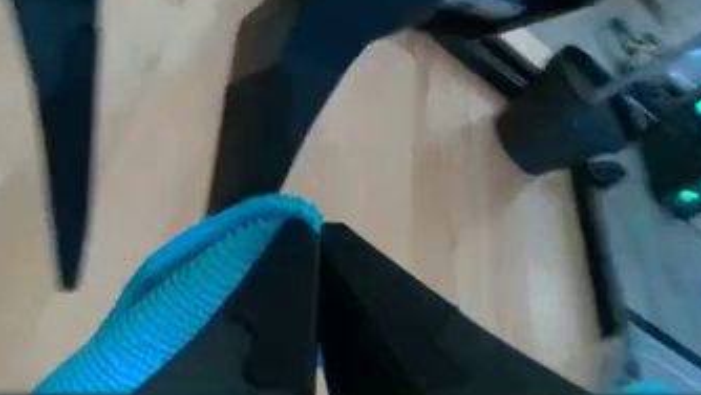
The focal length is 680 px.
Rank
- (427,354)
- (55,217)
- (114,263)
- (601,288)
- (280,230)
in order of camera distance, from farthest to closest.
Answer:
(601,288) > (114,263) > (55,217) > (280,230) > (427,354)

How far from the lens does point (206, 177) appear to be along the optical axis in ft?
1.421

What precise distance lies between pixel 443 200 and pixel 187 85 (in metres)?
0.257

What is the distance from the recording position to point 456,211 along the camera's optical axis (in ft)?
2.018

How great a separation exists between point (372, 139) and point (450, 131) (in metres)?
0.124

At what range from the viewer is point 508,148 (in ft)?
2.415

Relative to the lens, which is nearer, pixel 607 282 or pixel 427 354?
pixel 427 354

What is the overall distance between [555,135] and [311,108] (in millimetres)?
591

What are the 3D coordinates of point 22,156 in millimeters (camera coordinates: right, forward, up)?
(-178, 348, 22)

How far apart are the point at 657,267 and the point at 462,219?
9.586 feet

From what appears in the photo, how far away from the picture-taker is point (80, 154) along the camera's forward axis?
0.133 meters

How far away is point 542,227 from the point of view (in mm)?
706

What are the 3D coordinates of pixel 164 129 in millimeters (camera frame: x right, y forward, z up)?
(-121, 428, 44)

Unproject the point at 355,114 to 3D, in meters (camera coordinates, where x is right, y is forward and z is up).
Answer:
(0.002, 0.583, 0.071)

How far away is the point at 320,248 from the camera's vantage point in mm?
96

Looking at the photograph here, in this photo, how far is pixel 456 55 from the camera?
30.29 inches

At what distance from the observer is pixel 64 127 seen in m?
0.130

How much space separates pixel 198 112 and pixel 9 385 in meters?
0.222

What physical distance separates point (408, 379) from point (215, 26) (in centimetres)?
48.4

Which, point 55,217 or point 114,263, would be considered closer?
point 55,217

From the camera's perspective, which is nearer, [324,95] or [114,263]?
[324,95]

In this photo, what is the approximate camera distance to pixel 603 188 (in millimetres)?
820

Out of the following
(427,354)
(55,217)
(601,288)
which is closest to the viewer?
(427,354)
